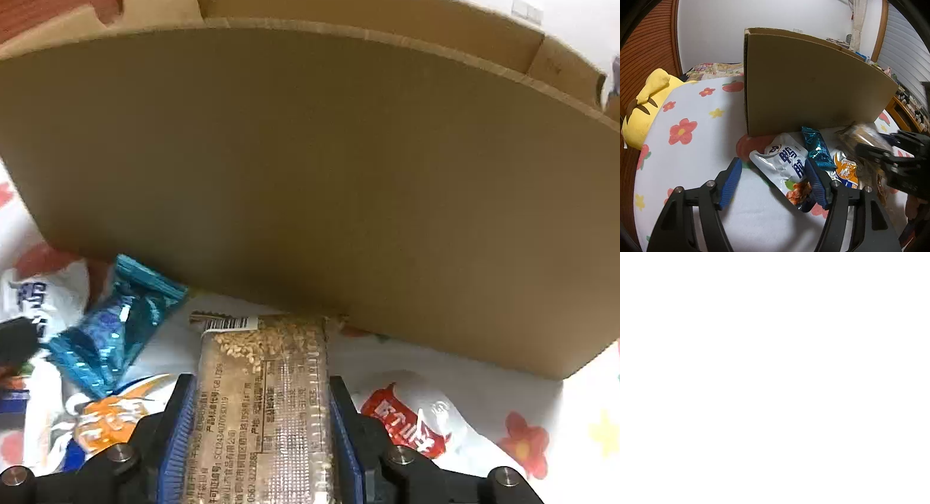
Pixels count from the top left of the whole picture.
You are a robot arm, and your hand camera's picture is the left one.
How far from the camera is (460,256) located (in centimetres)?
11.0

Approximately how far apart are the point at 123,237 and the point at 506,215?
151mm

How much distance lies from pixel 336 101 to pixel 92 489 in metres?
0.102

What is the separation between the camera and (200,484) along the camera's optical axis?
7.7 cm

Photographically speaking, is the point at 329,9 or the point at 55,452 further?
the point at 329,9

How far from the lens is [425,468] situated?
0.224 ft

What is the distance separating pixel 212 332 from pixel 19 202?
218 millimetres

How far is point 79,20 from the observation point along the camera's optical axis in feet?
0.489

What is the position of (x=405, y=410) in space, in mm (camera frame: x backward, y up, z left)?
(-124, -58, -37)

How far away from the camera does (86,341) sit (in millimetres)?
125

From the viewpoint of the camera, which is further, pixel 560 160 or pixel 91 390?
pixel 91 390

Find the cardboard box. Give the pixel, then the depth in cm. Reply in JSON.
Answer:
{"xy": [351, 192], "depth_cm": 10.3}

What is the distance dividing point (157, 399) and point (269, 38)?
0.409 feet

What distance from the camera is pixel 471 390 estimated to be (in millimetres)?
144

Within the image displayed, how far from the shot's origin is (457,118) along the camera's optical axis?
0.077m

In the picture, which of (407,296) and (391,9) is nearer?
(407,296)

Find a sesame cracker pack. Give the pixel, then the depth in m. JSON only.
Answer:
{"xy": [268, 430], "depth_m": 0.091}

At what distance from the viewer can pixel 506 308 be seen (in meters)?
0.121

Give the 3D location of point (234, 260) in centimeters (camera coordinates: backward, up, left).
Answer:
(-14.1, -0.3, 3.0)
